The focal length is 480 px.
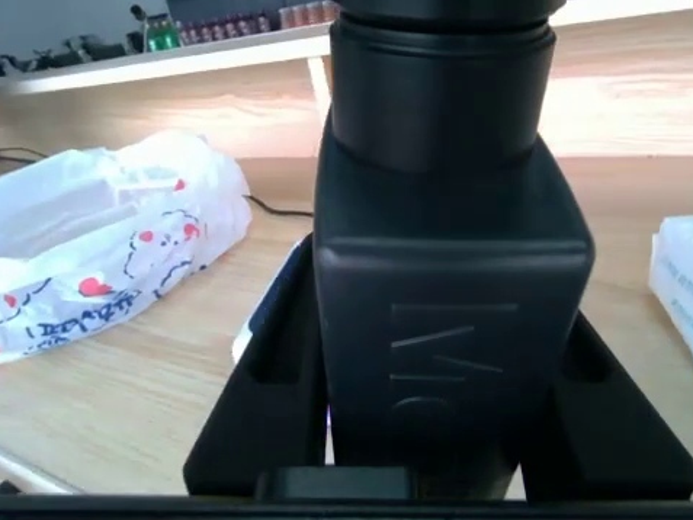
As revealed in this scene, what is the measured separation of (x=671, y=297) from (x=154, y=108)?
0.80 meters

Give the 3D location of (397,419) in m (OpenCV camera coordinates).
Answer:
(0.008, 0.026, 0.078)

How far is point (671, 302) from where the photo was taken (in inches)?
10.89

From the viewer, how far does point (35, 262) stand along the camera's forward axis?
0.37 m

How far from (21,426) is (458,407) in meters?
0.39

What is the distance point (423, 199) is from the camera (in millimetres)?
64

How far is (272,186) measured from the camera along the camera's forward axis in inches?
25.18

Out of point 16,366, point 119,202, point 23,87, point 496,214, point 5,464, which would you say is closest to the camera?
point 496,214

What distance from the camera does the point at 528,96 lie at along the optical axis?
2.48 inches

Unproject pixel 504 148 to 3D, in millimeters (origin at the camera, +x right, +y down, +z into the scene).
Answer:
(23, -16, 66)

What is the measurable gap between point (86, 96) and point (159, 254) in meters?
0.62

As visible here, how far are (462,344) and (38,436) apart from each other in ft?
1.22

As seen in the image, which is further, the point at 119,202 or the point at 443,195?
the point at 119,202

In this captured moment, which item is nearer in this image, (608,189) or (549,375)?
(549,375)

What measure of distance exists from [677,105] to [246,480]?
526 millimetres

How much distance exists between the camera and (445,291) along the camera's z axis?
0.06 meters

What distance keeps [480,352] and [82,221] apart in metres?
0.60

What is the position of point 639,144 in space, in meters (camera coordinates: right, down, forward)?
(0.304, -0.120, 0.467)

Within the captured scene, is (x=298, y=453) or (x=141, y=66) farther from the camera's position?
(x=141, y=66)

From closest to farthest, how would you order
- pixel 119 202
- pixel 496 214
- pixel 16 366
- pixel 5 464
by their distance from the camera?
pixel 496 214, pixel 5 464, pixel 16 366, pixel 119 202

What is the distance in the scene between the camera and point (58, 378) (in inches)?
15.20

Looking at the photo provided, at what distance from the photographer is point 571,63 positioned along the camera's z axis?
458mm

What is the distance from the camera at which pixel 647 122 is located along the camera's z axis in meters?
0.45
